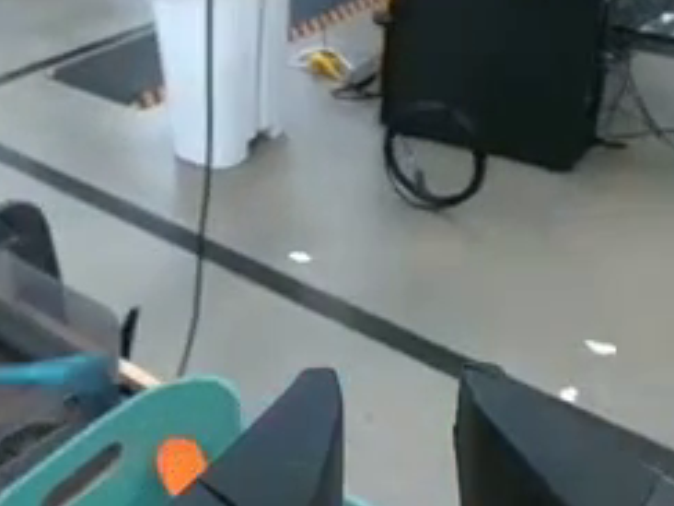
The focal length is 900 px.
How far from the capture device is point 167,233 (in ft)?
7.227

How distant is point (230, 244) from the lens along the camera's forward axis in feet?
7.118

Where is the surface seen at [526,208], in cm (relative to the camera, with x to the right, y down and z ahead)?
(49.0, -11.5, 233.3)

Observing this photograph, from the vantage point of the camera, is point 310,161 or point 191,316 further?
point 310,161

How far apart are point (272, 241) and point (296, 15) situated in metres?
1.538

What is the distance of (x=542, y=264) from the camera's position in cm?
213.2

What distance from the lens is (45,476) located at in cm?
37.3

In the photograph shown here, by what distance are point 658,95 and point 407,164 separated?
3.263ft

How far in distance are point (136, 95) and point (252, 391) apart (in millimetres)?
1445

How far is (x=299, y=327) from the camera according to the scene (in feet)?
6.266

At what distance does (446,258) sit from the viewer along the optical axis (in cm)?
214.2

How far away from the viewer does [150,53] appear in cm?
316.0

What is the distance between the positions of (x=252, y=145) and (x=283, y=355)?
3.065ft

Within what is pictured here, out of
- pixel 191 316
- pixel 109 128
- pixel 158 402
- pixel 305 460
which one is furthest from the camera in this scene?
pixel 109 128

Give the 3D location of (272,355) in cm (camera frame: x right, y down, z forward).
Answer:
(-13.3, 20.8, 183.1)

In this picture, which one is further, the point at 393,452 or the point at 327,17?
the point at 327,17

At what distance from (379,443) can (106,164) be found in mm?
1259

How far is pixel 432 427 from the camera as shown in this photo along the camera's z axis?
1.675m

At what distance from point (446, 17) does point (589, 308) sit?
0.832 metres

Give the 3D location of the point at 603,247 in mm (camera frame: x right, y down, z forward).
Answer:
(650, -14, 2196)

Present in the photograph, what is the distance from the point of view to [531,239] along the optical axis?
2.221 meters

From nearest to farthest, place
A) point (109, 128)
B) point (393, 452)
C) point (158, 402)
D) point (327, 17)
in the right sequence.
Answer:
point (158, 402) → point (393, 452) → point (109, 128) → point (327, 17)

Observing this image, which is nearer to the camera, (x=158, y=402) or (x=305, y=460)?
(x=305, y=460)
